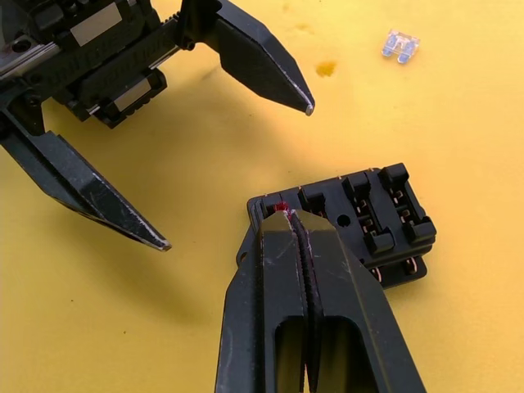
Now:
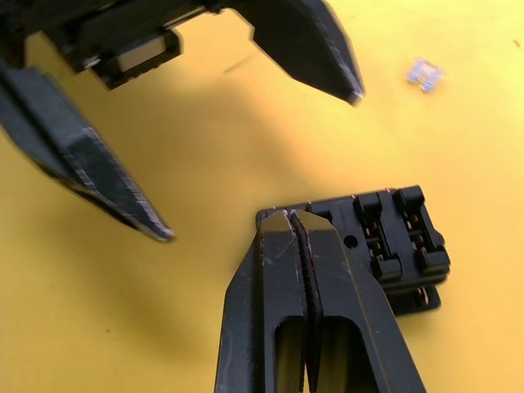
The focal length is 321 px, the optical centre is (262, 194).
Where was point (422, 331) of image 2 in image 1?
[412, 297]
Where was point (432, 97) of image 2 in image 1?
[410, 68]
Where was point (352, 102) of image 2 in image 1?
moved
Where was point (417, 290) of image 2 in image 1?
[406, 260]
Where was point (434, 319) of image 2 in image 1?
[423, 285]
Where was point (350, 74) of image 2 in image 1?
moved
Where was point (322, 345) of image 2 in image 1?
on the gripper
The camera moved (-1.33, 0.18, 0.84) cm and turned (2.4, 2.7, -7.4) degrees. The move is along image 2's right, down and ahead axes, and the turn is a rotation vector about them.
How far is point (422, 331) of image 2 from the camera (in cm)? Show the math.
In image 1: (412, 297)
Lens distortion: small
Corrected for the turn = (412, 297) rotated by (-2.4, -2.7, 7.4) degrees = (381, 327)
Shift in x = 381 − 422 = -41 px
Pixels from centre = 381 − 262 = 119 px
Depth = (focal length × move right − pixels from centre × move ahead) / shift = (321 × (-1.33) − 119 × 0.84) / (-41) = (-426.93 − 99.96) / (-41) = -526.89 / (-41) = 12.9 cm
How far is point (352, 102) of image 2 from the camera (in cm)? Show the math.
In image 1: it moved, so can't triangulate
Depth by eye ≈ 11.0 cm
